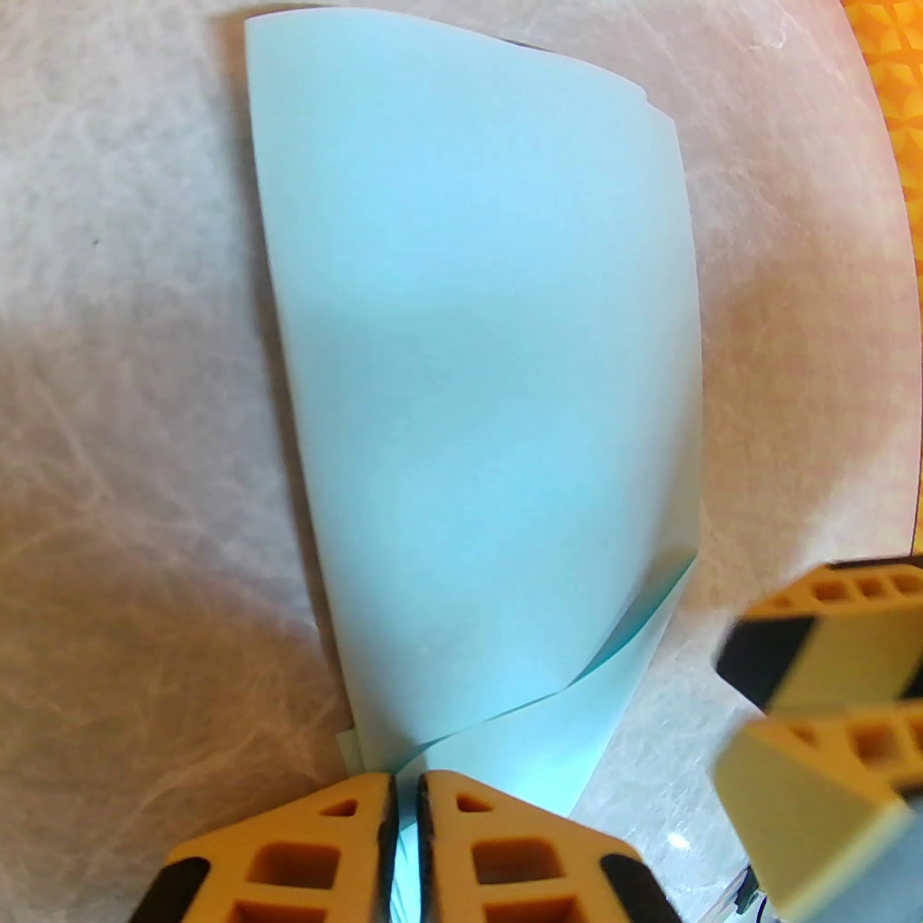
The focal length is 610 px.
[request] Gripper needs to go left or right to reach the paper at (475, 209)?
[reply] right
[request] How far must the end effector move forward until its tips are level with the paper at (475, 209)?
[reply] 29 millimetres
